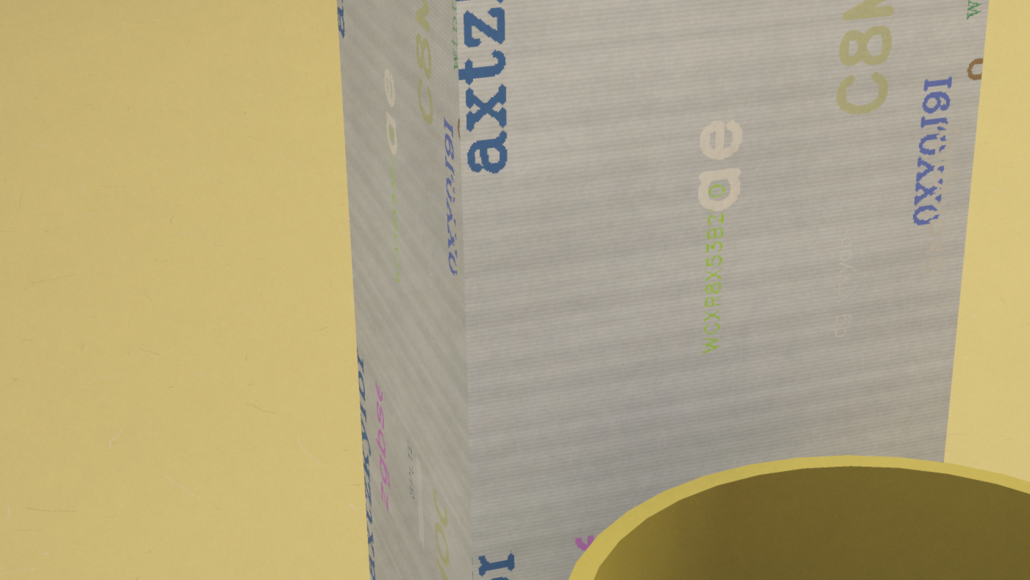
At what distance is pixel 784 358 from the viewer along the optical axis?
0.255 meters

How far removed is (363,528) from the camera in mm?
421

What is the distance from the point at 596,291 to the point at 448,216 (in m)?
0.023

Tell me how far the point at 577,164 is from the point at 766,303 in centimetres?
3.8

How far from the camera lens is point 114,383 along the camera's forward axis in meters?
0.495

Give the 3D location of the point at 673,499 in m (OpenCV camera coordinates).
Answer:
(0.021, 0.028, 0.230)

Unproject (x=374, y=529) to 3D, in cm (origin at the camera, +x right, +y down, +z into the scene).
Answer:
(-2.6, 4.5, 32.5)

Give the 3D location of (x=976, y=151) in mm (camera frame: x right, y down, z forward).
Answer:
(176, -53, 662)

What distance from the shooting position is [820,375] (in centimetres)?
25.8

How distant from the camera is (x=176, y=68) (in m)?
0.778

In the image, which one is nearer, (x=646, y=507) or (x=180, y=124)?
(x=646, y=507)

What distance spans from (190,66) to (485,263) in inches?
22.58

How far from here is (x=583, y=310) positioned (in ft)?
0.791

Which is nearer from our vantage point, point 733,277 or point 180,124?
point 733,277

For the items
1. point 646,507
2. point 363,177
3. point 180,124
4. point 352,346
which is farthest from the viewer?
point 180,124

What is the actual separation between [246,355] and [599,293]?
284 mm

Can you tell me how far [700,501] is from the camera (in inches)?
9.13

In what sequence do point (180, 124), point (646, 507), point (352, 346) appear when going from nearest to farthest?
point (646, 507)
point (352, 346)
point (180, 124)

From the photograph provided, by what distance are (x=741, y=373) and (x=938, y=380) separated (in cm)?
3.4

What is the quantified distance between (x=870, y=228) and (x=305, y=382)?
269 millimetres

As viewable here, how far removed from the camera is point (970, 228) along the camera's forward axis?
1.940ft

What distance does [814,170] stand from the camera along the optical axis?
0.244 m

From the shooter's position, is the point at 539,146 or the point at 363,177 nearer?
the point at 539,146
